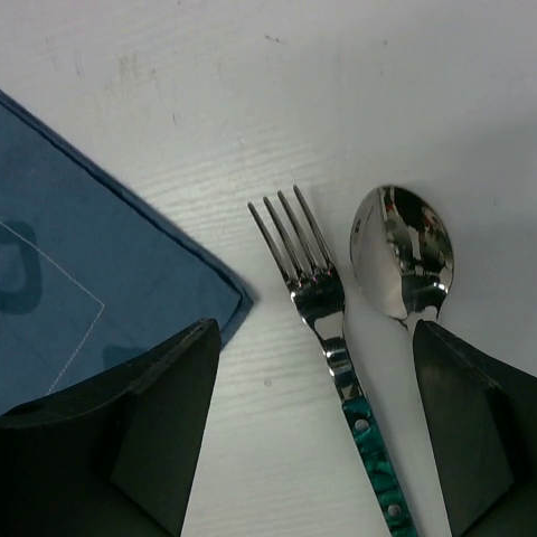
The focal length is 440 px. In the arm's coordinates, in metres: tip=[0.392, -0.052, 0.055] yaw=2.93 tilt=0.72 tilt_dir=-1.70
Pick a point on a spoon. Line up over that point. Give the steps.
Spoon: pixel (402, 252)
Spot straight below the gripper: (323, 299)
Gap right in the picture ≈ 0.032 m
Gap up in the picture ≈ 0.022 m
Picture right, in the arm's axes = (cos(yaw), sin(yaw)) = (cos(2.93), sin(2.93)) = (-0.978, 0.210)
Picture up, in the arm's axes = (-sin(yaw), cos(yaw)) = (-0.210, -0.978)
Move = gap right * picture right + gap up * picture up = 0.032 * (-0.978, 0.210) + 0.022 * (-0.210, -0.978) = (-0.036, -0.015) m
Target = tip + move = (0.392, -0.052) + (-0.036, -0.015) = (0.356, -0.067) m
Length of the move = sqrt((-0.036)^2 + (-0.015)^2) = 0.039 m
Lined up to begin with (within 0.02 m)? 0.039 >= 0.02, so no
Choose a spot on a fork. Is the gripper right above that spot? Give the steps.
Fork: pixel (323, 303)
Spot straight below the gripper: (323, 299)
Gap right in the picture ≈ 0.001 m
Gap up in the picture ≈ -0.003 m
Picture right, in the arm's axes = (cos(yaw), sin(yaw)) = (cos(2.93), sin(2.93)) = (-0.978, 0.210)
Picture up, in the arm's axes = (-sin(yaw), cos(yaw)) = (-0.210, -0.978)
Move = gap right * picture right + gap up * picture up = 0.001 * (-0.978, 0.210) + (-0.003) * (-0.210, -0.978) = (0.000, 0.003) m
Target = tip + move = (0.392, -0.052) + (0.000, 0.003) = (0.392, -0.049) m
Length of the move = sqrt(0.000^2 + 0.003^2) = 0.003 m
Lined up (within 0.02 m)? 0.003 < 0.02, so yes
